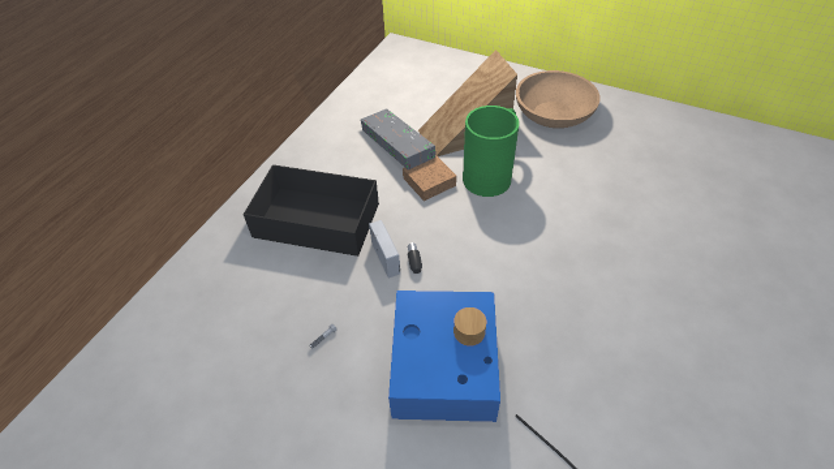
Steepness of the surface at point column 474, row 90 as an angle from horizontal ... 42 degrees
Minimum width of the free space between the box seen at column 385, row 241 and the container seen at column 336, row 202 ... 0.01m
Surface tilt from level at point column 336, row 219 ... 0 degrees
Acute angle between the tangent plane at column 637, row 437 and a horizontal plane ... 0 degrees
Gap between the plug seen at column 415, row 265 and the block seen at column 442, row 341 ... 0.06m
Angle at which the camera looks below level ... 50 degrees
